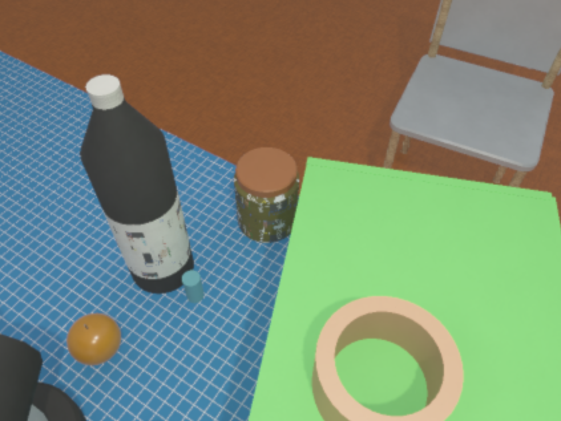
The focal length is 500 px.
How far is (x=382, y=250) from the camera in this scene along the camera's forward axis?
46.2 cm

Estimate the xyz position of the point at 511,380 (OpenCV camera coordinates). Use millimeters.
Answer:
(180, 133, 387)

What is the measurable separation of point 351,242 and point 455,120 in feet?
3.953

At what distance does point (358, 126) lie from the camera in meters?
2.195

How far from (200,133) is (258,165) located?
1544 mm

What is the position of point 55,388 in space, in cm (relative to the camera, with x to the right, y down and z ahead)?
(-25.6, 20.2, 56.4)

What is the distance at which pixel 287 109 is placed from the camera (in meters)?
2.262

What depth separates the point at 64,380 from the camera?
603 mm

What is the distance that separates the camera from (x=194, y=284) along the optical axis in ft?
2.087

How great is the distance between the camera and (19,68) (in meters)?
0.989

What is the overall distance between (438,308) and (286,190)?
0.938ft

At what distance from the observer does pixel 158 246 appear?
1.962ft

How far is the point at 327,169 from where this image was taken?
0.526 m

